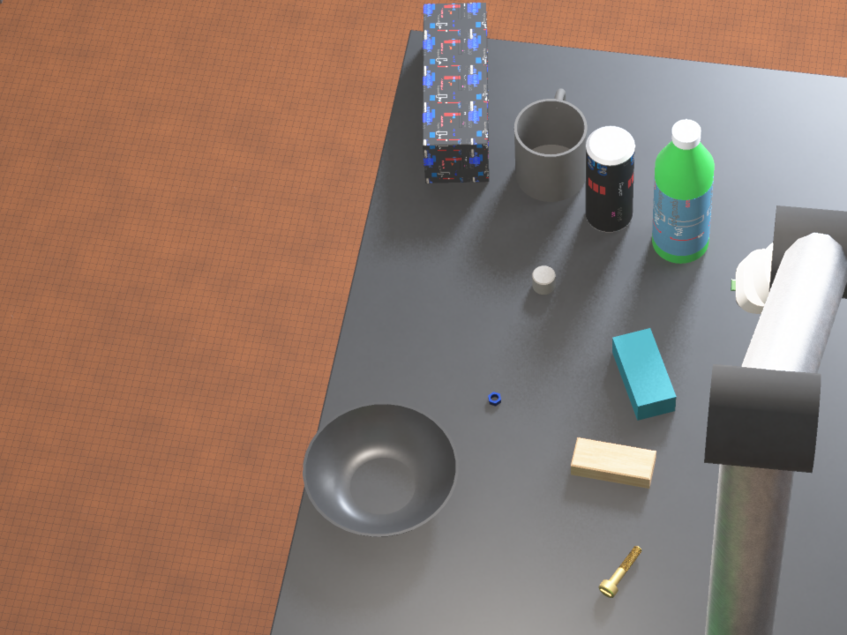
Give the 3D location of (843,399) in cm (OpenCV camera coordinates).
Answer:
(45.0, 8.9, 295.7)

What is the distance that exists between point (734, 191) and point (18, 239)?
4.789 ft

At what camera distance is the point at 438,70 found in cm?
313.8

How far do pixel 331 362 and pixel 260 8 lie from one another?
692 millimetres

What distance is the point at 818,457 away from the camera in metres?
2.919

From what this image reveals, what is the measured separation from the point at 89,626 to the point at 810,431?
1.917m

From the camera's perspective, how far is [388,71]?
4.353 m

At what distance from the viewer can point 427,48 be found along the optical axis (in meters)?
3.157

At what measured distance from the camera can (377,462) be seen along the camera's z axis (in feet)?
9.630

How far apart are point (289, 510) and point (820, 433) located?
1171 mm

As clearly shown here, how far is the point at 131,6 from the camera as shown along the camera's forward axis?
445.2cm

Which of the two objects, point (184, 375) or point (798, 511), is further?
point (184, 375)

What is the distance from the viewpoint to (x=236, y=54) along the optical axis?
172.73 inches

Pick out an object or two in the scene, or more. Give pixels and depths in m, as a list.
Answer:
- box (455, 93): 3.120 m

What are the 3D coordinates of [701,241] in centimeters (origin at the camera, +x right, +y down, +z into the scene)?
(30.7, -8.4, 304.3)

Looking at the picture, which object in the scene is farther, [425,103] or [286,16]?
[286,16]

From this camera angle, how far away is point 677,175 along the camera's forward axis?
2942mm

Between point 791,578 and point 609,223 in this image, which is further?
point 609,223
